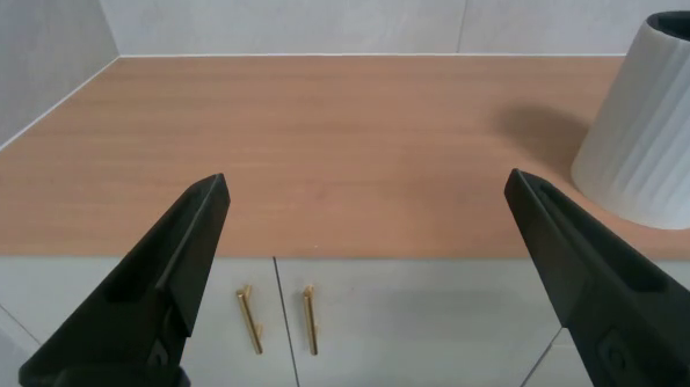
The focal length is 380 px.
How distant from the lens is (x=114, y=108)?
0.687 meters

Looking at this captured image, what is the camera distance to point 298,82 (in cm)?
76.0

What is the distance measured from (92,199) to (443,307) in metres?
0.484

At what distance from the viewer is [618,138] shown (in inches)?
16.44

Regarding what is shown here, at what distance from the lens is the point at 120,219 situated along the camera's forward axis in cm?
46.0

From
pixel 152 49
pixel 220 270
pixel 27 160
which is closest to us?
pixel 220 270

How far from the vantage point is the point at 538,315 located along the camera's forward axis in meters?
0.513

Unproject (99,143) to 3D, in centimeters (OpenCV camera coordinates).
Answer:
(-39.4, -8.1, 59.4)

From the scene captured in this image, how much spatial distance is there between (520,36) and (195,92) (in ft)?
2.334

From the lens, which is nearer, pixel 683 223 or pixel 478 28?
pixel 683 223

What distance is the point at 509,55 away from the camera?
87.7 centimetres

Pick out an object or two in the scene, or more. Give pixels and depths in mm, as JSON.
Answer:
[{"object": "holder", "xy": [655, 122], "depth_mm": 383}]

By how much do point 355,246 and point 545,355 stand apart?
0.414 m

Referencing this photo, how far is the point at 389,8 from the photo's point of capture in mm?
814

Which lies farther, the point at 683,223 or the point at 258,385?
the point at 258,385

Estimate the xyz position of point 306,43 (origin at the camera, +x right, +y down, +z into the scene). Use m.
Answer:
(-0.089, -0.344, 0.866)

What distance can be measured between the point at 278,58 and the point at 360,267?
619 mm

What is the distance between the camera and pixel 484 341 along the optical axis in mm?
564
